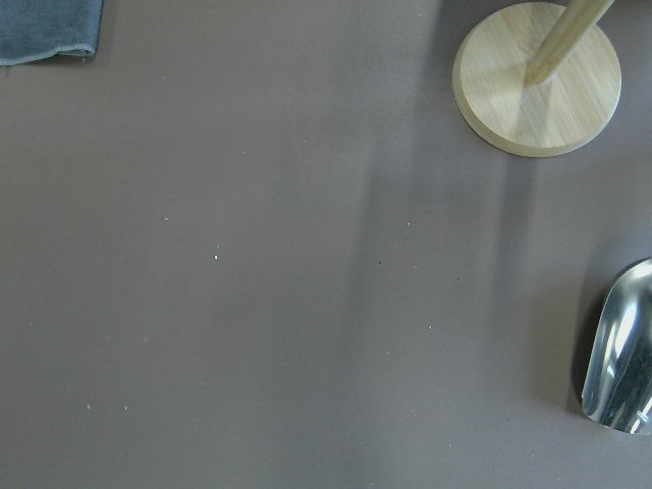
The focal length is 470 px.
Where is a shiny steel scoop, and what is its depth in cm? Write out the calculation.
Position in the image: (616, 394)
Endpoints: (616, 279), (616, 429)
Apparent size = 429 − 279 = 150 px
Physical size ≈ 11.9 cm
Depth = focal length × physical size ÷ apparent size = 470 × 11.9 ÷ 150 = 37.3 cm
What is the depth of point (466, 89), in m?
0.429
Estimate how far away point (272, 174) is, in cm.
44.0
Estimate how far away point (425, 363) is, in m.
0.402
